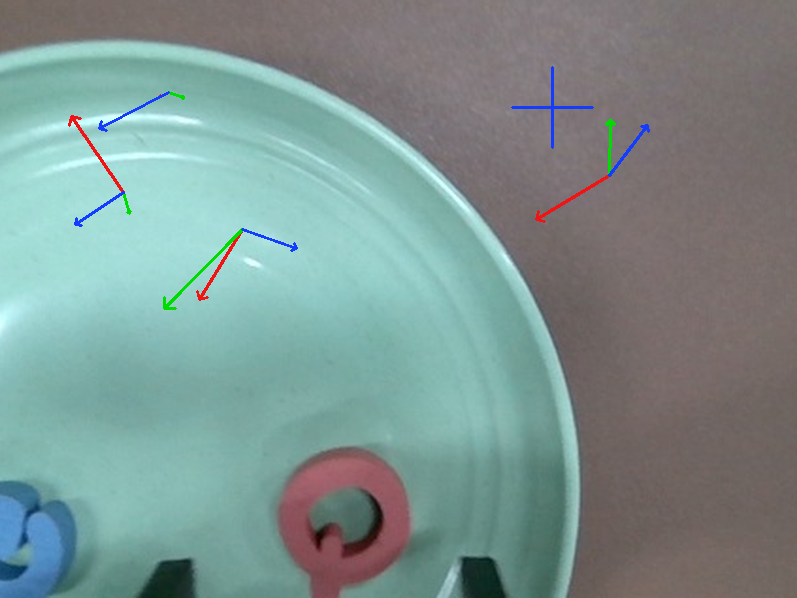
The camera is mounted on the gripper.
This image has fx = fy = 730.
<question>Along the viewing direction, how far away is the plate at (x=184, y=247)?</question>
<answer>17.5 cm</answer>
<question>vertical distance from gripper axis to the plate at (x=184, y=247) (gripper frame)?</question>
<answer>up 7.7 cm</answer>
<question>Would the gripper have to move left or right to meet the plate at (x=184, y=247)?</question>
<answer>left</answer>
